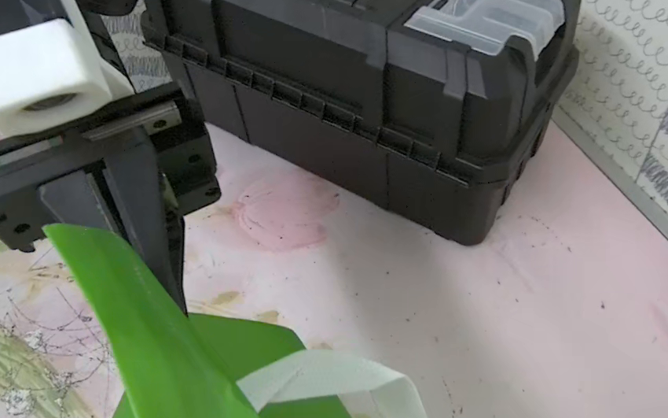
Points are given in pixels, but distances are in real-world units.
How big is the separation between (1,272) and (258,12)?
32.5cm

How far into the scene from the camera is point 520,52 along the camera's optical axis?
0.384m

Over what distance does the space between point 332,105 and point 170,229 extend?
0.750ft

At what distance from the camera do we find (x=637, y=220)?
1.641 feet

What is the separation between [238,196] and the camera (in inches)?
22.42

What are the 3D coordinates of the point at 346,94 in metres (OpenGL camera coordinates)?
(0.013, 0.092, -0.461)

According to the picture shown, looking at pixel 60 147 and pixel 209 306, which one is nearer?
pixel 60 147

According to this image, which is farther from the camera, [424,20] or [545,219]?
[545,219]

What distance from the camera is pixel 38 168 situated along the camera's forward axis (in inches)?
9.40

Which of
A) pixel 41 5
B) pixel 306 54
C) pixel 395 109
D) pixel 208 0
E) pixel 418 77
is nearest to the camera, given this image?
pixel 41 5

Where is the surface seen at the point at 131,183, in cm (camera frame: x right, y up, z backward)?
(-8.4, 1.0, -23.9)

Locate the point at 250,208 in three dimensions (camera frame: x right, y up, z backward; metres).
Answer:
(-0.082, 0.000, -0.557)

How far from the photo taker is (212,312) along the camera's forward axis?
1.566 feet

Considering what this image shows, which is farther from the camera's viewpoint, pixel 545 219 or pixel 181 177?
pixel 545 219

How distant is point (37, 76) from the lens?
175 mm

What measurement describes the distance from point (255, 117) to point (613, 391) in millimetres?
414

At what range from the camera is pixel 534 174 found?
0.556m

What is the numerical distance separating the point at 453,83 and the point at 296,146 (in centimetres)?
21.2

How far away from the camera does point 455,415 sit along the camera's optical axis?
395mm

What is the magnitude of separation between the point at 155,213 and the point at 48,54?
78 mm

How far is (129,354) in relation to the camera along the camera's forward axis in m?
0.164

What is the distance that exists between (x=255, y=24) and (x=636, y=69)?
38.2 centimetres

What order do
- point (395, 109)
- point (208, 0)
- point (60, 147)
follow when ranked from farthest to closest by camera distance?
point (208, 0) > point (395, 109) > point (60, 147)
